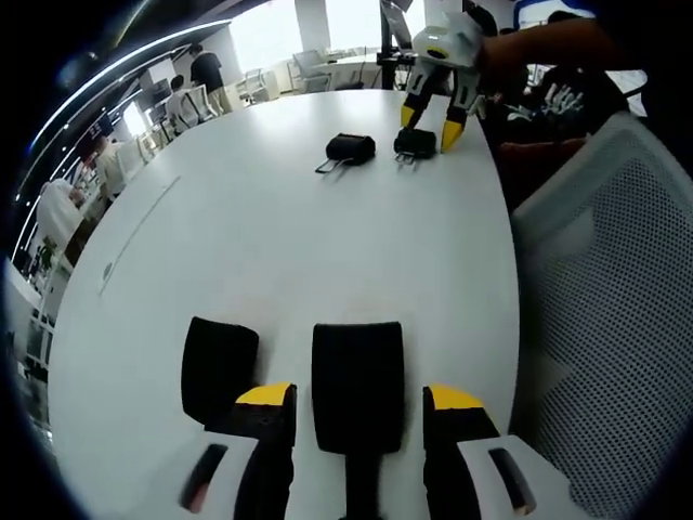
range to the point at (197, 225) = 236 mm
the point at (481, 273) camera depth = 170 mm
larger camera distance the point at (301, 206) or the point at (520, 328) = the point at (301, 206)
